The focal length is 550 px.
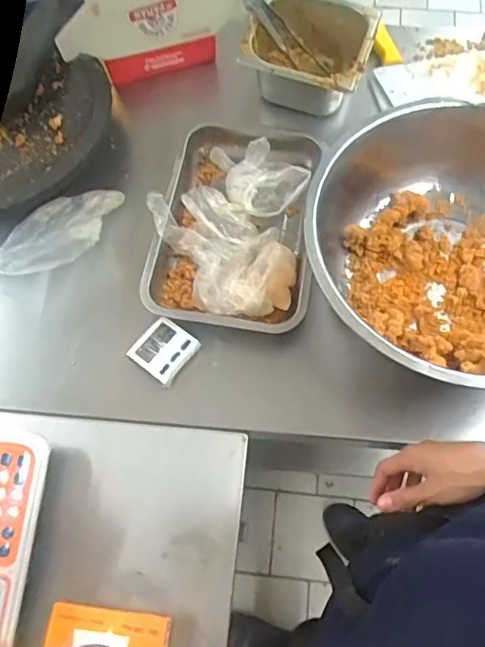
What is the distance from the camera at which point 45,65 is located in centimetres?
81.8

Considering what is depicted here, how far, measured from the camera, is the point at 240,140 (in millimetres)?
805

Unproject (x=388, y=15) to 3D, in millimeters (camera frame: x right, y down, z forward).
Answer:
(562, -1187, 2100)

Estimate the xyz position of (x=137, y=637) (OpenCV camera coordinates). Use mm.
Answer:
(-105, 315, 549)

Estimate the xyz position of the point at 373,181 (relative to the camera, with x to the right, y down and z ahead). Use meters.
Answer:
(0.192, -0.208, 0.796)

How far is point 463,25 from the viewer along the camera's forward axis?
2094mm

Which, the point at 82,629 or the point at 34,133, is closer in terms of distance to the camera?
the point at 82,629

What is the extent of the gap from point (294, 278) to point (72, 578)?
1.448 ft

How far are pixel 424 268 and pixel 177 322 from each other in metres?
0.34

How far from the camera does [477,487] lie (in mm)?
509

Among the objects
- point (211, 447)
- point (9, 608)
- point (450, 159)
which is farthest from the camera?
point (450, 159)

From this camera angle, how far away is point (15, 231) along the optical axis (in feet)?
2.35

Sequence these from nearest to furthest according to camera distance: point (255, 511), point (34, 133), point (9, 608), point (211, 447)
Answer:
point (9, 608) → point (211, 447) → point (34, 133) → point (255, 511)

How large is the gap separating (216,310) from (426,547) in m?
0.36

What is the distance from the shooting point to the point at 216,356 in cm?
68.8

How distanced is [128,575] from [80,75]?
0.68 m

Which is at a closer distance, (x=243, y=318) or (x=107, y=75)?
(x=243, y=318)

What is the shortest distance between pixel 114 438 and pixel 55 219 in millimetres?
317

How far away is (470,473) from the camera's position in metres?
0.51

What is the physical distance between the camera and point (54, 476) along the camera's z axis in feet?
2.13

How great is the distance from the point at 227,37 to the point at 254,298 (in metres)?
0.43

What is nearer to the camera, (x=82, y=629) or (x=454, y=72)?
(x=82, y=629)

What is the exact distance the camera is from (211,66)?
2.867 feet
